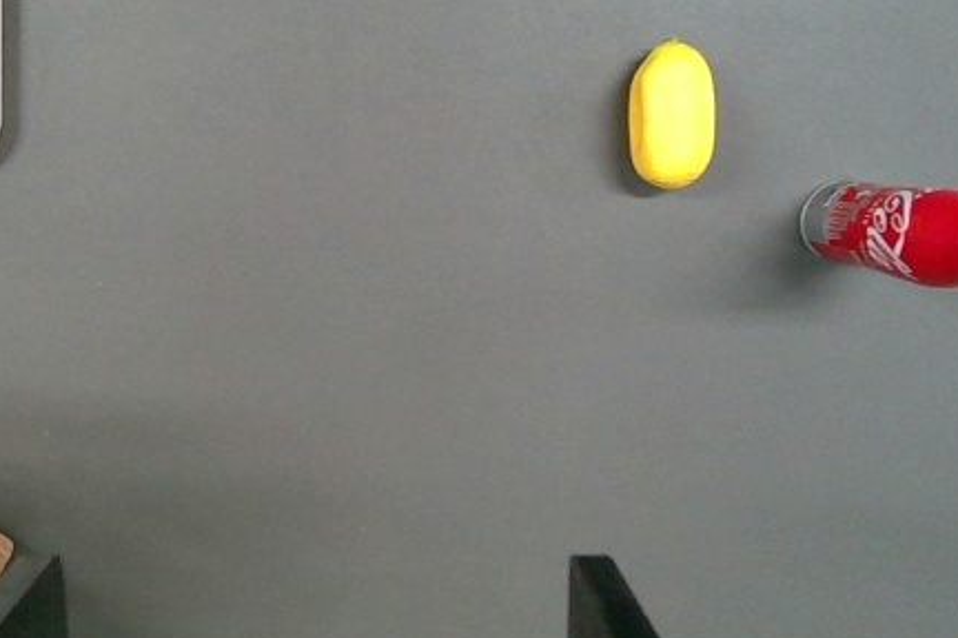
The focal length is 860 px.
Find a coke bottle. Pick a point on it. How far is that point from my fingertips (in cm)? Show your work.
Where the fingertips would meet: pixel (306, 573), depth ≈ 15.5 cm
Coke bottle: pixel (923, 235), depth ≈ 41.8 cm
Forward = object depth - fingertip depth = 41.8 - 15.5 = 26.3 cm
Right of the fingertips ≈ 28.8 cm
Down from the fingertips ≈ -7.5 cm
Straight-line distance = √(forward² + right² + down²) = √(26.3² + 28.8² + (-7.5)²) = 39.7 cm
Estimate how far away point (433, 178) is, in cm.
54.1
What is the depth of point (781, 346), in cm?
55.2
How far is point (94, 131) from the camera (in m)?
0.542
